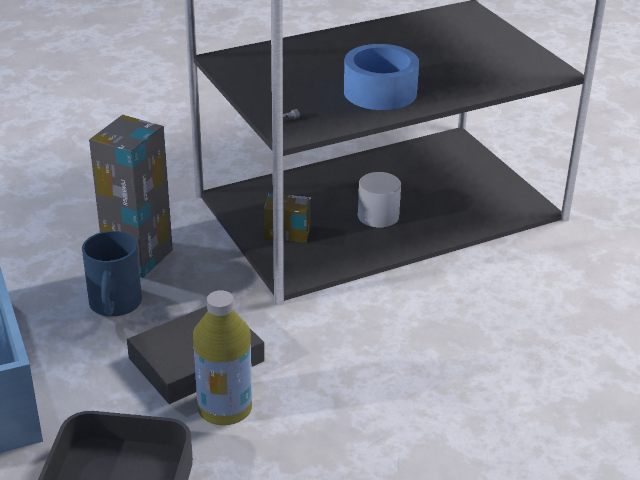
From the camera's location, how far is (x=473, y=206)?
174.3 centimetres

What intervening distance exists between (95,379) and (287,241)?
371 mm

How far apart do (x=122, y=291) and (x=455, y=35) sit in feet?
2.04

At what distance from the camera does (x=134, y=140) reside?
1.50 metres

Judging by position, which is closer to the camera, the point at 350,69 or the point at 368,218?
the point at 350,69

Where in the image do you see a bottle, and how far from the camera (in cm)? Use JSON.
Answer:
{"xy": [222, 362], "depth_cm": 130.8}

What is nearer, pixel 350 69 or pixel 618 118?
pixel 350 69

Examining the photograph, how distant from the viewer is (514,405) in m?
1.40

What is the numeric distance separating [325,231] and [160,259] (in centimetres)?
24.4

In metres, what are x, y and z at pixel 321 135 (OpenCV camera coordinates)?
(0.002, -0.132, 1.455)

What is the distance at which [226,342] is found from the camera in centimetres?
129.9

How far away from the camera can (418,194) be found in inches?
69.60

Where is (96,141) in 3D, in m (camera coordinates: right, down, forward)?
(-0.292, -0.129, 1.499)

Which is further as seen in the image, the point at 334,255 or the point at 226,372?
the point at 334,255

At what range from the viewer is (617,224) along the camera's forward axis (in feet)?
5.66

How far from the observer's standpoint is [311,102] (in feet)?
5.01

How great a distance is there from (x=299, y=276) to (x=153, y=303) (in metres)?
0.20

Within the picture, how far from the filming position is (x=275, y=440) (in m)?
1.35
